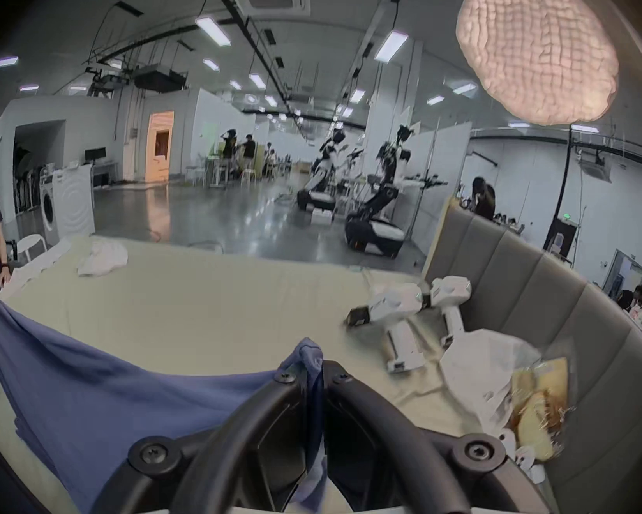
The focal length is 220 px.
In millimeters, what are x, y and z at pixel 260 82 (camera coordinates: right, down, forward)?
(-1890, -5563, 5474)

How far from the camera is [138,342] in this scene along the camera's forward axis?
376 millimetres

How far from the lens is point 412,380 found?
43.3cm

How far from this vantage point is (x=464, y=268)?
26.80 inches

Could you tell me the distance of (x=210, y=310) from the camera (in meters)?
0.55

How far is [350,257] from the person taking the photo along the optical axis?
2.34 m

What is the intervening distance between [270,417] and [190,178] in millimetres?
6917

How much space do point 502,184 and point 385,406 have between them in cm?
846.6

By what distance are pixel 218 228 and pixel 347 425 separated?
112.10 inches

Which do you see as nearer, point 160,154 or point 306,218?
point 306,218

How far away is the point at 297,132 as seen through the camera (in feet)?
20.61

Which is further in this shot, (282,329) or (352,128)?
(352,128)

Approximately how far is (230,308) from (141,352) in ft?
0.90

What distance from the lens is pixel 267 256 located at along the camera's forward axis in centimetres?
204.8

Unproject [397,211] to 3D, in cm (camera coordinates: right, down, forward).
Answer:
(142.9, -87.0, 394.3)

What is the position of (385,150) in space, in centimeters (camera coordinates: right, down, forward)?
(74.0, -123.2, 229.9)

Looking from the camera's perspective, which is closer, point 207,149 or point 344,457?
point 344,457

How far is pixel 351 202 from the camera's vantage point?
4.04 m

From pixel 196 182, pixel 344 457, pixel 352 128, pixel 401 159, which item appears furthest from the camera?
pixel 352 128

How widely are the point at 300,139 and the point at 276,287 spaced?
6.50 meters

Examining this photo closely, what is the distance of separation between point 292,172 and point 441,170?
4.78 m

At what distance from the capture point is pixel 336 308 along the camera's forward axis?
668 millimetres

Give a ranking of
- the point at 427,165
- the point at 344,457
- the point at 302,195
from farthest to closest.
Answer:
the point at 302,195
the point at 427,165
the point at 344,457
